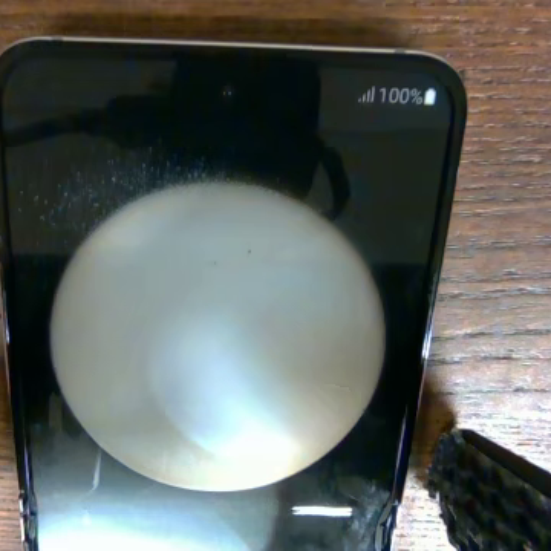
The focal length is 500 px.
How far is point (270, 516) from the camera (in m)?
0.094
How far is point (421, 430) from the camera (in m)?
0.096
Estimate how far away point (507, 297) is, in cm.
9.0
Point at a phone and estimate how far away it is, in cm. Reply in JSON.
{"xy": [127, 117], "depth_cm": 7.5}
